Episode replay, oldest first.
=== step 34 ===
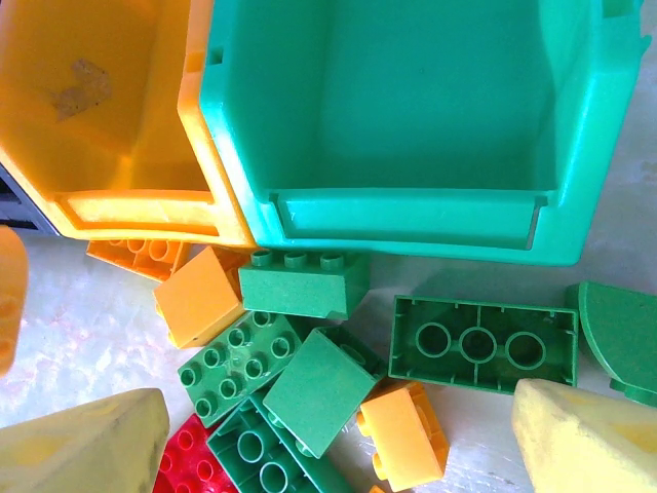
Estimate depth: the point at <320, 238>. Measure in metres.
~0.156 metres.
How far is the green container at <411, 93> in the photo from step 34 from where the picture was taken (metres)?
~0.188 metres.
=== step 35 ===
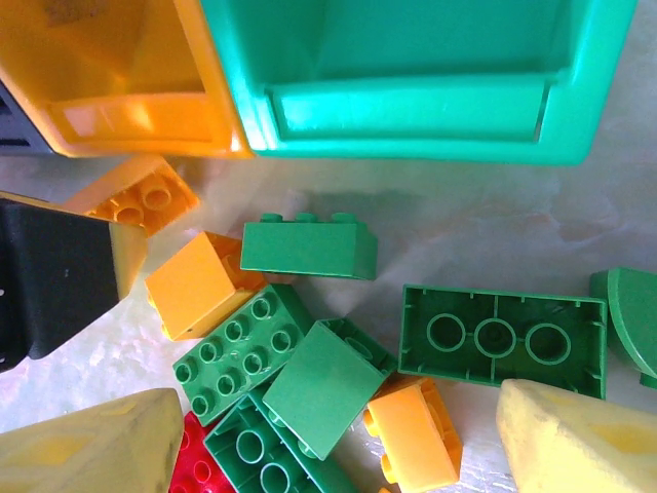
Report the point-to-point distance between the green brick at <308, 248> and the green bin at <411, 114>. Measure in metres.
~0.060 metres.
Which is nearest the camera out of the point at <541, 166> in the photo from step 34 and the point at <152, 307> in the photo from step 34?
The point at <541, 166> in the photo from step 34.
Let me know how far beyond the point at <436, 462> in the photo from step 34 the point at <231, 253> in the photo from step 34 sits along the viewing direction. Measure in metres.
~0.055 metres.
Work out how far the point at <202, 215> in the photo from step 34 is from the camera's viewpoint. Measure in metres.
~0.171 metres.
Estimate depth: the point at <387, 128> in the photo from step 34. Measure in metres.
~0.189 metres.
